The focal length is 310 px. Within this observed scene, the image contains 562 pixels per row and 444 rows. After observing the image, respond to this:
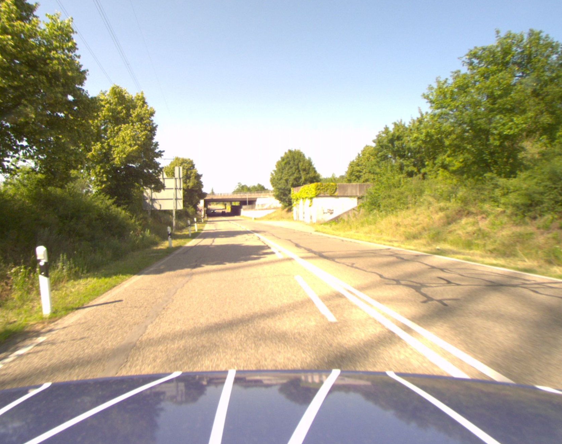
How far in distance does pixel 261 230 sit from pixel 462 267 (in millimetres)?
17164

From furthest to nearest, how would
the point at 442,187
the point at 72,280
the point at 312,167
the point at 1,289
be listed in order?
the point at 312,167 → the point at 442,187 → the point at 72,280 → the point at 1,289

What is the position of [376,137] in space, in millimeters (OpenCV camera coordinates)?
(7886, -7323, 28024)

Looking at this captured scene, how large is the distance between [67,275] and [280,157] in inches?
1695

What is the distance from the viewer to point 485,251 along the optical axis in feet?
39.2

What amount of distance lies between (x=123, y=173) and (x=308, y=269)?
13608 millimetres

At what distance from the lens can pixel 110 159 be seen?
47.6 feet

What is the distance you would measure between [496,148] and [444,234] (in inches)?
148

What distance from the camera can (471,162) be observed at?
14188mm

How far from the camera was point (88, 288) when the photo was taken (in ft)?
21.7

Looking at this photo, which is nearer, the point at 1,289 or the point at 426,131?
the point at 1,289

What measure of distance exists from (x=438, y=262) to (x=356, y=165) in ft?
153

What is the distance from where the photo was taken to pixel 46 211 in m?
10.2

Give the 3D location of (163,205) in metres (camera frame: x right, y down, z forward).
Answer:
(-9.94, -1.40, 24.45)

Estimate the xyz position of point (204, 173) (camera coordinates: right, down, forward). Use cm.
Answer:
(-1412, -858, 5355)

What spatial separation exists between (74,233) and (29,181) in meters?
2.46

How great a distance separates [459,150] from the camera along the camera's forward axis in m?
16.7

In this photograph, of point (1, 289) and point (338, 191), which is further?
point (338, 191)

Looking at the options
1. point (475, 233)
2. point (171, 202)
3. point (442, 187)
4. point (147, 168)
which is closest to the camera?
point (475, 233)

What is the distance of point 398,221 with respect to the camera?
60.4ft

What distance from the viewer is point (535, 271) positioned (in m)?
9.37

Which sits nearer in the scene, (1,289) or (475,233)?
(1,289)

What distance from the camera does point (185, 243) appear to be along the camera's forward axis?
16060mm
